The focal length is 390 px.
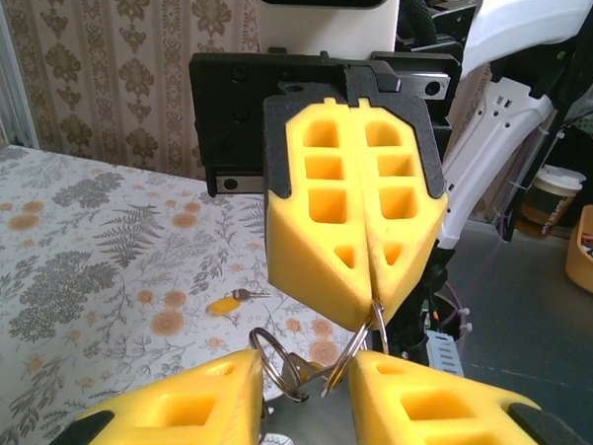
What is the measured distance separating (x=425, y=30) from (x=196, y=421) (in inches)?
9.13

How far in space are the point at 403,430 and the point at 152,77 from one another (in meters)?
0.789

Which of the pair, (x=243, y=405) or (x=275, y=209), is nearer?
(x=243, y=405)

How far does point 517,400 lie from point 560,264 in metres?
0.811

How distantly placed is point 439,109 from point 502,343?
50.7cm

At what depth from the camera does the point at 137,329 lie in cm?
47.5

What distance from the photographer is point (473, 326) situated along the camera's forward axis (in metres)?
0.564

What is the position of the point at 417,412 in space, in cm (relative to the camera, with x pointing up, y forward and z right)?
(-3.5, 7.0, 2.2)

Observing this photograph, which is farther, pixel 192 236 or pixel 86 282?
pixel 192 236

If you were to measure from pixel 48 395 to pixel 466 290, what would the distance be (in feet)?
1.925

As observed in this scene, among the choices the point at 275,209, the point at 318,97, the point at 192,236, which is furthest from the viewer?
the point at 192,236

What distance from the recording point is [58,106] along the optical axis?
0.786 metres

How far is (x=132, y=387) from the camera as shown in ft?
1.363

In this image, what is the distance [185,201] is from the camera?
703 mm

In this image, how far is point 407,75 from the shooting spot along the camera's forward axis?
14.6 centimetres

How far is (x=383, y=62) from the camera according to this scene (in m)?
0.136

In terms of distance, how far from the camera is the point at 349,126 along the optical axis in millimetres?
115

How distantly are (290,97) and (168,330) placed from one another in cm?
42.9

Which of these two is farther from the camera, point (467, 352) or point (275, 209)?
point (467, 352)

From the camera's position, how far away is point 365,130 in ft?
0.386

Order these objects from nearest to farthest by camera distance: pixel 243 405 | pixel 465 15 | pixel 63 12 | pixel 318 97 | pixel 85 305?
1. pixel 243 405
2. pixel 318 97
3. pixel 465 15
4. pixel 85 305
5. pixel 63 12

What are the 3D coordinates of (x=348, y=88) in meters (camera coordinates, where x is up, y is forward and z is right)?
(0.043, 0.124, 0.017)

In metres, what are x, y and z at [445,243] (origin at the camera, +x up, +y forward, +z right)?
(-0.025, 0.451, 0.177)
